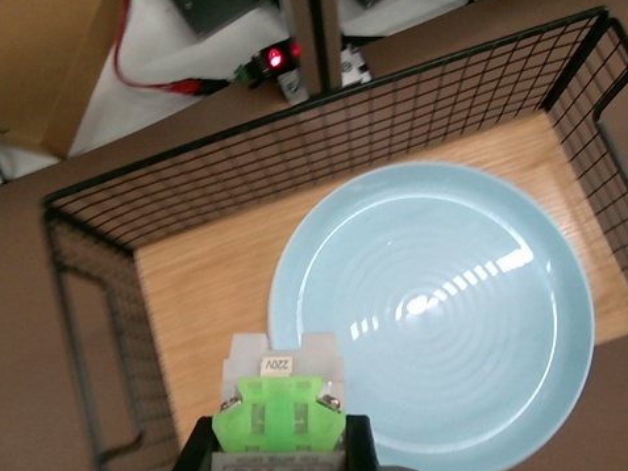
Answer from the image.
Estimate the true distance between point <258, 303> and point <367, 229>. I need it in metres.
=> Around 0.082 m.
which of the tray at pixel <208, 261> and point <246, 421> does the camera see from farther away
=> The tray at pixel <208, 261>.
